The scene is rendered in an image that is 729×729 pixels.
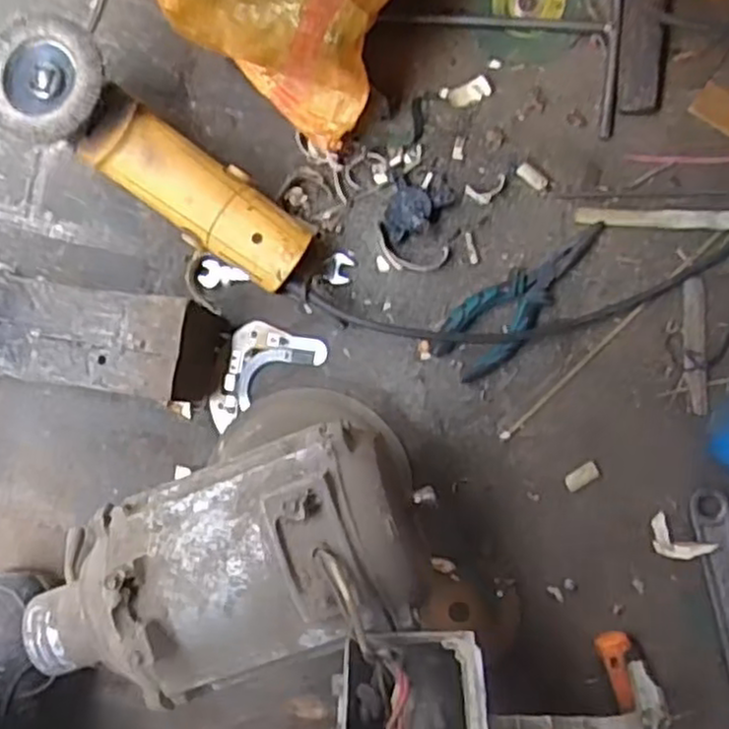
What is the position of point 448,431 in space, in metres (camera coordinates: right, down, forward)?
(0.069, 0.056, 0.613)

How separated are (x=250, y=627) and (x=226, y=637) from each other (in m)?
0.02

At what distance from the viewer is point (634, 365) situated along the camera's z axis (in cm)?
59.7

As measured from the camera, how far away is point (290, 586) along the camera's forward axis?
0.44 metres

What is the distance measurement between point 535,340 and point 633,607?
0.23m

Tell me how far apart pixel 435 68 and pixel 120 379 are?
0.37 meters

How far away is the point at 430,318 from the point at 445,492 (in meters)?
0.14

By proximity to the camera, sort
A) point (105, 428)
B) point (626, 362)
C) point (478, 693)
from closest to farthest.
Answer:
1. point (478, 693)
2. point (626, 362)
3. point (105, 428)

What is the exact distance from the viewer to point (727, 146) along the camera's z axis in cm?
60.5

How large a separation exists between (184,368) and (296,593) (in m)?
0.23

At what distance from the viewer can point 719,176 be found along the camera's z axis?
60.9 cm

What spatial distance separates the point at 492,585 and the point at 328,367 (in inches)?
8.81

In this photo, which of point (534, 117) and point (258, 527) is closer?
point (258, 527)

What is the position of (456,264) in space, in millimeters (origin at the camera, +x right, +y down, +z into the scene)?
(76, -82, 621)

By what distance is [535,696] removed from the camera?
57.5 centimetres

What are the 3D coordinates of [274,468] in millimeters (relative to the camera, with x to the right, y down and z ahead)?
(-56, 65, 464)

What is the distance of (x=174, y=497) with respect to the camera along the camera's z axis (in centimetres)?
48.0

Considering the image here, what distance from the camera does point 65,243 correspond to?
26.84 inches

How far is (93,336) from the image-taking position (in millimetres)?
594

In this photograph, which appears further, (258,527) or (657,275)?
(657,275)

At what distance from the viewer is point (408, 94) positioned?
0.64 metres

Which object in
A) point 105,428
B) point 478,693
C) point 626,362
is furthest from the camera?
point 105,428
